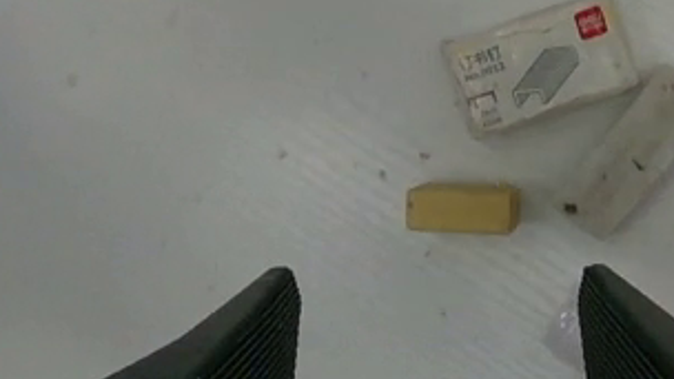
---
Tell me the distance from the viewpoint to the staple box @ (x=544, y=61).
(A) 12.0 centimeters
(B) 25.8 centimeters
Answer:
B
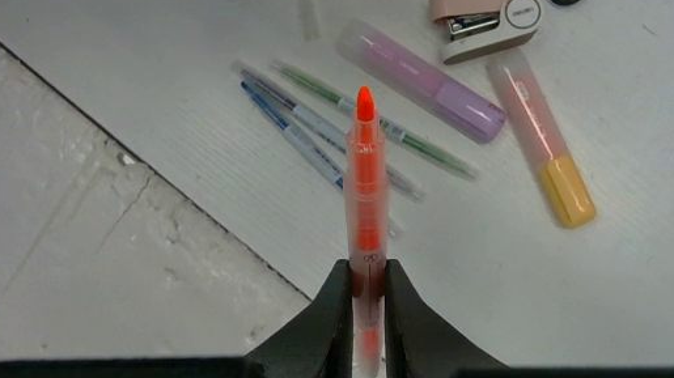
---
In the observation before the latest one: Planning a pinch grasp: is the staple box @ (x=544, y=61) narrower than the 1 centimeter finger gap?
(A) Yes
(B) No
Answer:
B
